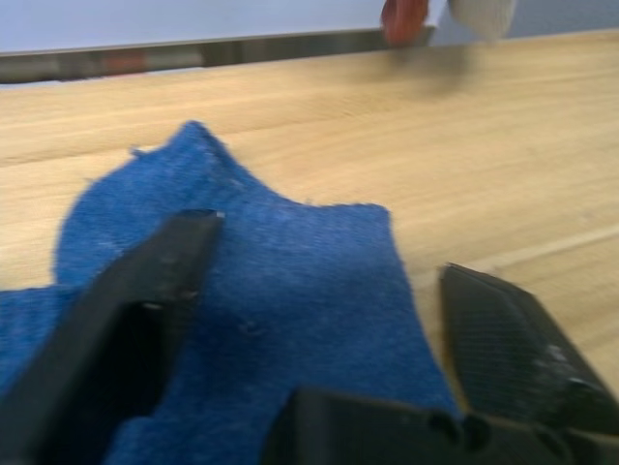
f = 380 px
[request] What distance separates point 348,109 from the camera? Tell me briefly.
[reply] The depth is 0.149 m.
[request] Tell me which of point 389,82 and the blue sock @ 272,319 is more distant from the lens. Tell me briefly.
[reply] I'd go with point 389,82.
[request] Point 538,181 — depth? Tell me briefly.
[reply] About 0.139 m from the camera.
